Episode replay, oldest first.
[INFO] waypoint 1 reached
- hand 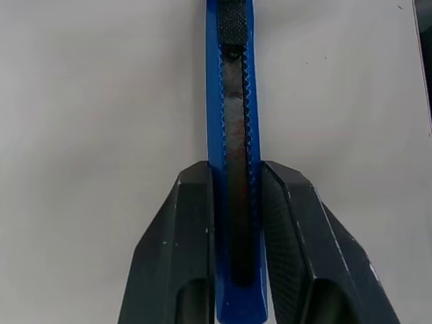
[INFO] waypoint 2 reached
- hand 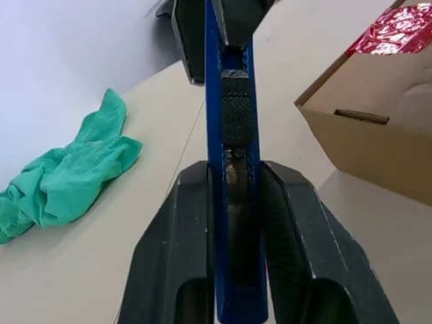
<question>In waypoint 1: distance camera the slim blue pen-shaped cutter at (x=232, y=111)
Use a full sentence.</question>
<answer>From where the picture was taken, the slim blue pen-shaped cutter at (x=232, y=111) is about 0.097 m away.</answer>
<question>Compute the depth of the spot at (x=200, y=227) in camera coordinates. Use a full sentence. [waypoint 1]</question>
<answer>The z-distance from the camera to the spot at (x=200, y=227) is 0.068 m.</answer>
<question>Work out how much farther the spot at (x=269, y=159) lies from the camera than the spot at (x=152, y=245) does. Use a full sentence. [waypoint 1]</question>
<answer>The distance from the camera to the spot at (x=269, y=159) exceeds that to the spot at (x=152, y=245) by 0.041 m.</answer>
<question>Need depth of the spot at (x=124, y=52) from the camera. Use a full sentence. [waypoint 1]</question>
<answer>Relative to the camera, the spot at (x=124, y=52) sits at a depth of 0.119 m.</answer>
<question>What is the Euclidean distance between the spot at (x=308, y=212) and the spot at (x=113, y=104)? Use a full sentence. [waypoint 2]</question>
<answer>distance from the spot at (x=308, y=212) to the spot at (x=113, y=104) is roughly 0.702 m</answer>
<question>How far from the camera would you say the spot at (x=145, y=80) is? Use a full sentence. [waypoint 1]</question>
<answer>The scene depth at the spot at (x=145, y=80) is 0.117 m.</answer>
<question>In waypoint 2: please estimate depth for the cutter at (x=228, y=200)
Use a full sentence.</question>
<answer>The scene depth at the cutter at (x=228, y=200) is 0.090 m.</answer>
